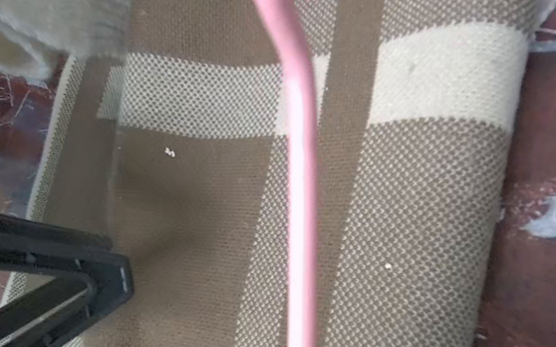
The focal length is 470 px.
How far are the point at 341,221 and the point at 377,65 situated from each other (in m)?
0.057

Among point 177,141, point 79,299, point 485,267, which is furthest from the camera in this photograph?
point 177,141

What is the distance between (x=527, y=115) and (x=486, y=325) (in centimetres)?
7.2

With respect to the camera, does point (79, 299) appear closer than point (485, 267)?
No

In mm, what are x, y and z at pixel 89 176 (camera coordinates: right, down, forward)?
(-111, 4, 285)

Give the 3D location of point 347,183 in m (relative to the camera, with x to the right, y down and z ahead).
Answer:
(0.026, 0.004, 0.174)

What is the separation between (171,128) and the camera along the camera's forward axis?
0.745ft

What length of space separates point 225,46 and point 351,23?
0.060m

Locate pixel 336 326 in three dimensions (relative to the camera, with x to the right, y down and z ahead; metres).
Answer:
(0.020, 0.050, 0.156)

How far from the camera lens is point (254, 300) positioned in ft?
0.607

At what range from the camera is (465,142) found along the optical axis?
0.153 m

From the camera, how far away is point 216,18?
231 millimetres

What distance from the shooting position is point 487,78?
15.7 centimetres

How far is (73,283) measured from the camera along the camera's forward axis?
0.606 ft

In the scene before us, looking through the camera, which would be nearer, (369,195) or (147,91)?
(369,195)

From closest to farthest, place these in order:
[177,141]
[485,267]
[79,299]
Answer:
[485,267] < [79,299] < [177,141]

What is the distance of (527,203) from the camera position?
162 mm

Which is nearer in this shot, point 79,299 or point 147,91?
point 79,299

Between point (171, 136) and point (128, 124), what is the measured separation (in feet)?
0.080

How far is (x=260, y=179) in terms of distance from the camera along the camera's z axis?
203 mm

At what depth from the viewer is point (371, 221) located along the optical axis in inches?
6.33

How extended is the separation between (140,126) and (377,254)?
133 millimetres

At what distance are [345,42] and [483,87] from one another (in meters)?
0.062
